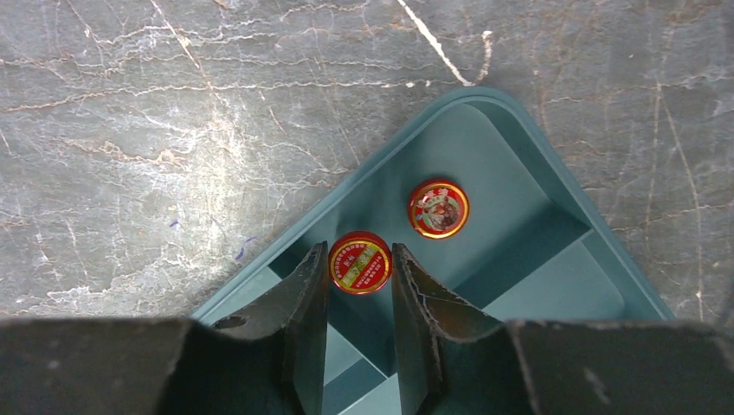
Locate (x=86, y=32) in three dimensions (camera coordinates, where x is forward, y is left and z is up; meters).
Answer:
(0.142, 0.106, 0.067)

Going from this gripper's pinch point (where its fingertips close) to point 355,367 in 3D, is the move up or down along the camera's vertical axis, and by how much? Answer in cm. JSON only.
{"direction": "down", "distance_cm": 6.2}

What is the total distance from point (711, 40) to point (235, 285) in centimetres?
22.2

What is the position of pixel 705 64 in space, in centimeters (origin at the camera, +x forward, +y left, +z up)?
(14.9, -13.6, 5.8)

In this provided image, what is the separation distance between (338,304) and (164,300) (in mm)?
84

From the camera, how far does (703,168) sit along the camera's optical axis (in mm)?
162

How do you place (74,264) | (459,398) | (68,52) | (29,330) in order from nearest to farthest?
(29,330)
(459,398)
(68,52)
(74,264)

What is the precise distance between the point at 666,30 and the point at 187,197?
20.6cm

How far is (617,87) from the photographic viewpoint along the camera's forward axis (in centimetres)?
15.1

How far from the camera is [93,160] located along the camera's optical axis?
15.6 cm

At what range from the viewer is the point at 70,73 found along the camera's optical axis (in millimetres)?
146

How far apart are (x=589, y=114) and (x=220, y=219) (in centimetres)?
16.3

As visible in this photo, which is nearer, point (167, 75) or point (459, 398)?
point (459, 398)

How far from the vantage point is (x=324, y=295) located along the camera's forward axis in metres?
0.124

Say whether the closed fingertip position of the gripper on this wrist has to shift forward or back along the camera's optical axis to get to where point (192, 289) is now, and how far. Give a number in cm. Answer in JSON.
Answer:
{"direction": "forward", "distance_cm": 2.5}

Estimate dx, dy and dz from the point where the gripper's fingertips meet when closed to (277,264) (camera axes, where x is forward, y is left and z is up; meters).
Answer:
(0.011, 0.036, -0.007)

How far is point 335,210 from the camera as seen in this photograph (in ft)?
0.536

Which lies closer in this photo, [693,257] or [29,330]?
[29,330]

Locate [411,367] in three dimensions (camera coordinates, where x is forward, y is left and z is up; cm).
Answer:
(9.4, -1.2, -4.0)

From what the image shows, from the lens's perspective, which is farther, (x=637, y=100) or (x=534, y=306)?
(x=534, y=306)

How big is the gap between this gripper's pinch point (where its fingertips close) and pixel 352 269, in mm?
8

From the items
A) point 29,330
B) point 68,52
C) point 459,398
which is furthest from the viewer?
point 68,52

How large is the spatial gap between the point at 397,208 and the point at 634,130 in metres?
0.105

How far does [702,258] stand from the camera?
0.175 metres

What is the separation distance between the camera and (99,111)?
15.0cm

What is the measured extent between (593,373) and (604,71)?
0.158 meters

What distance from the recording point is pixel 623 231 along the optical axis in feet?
0.558
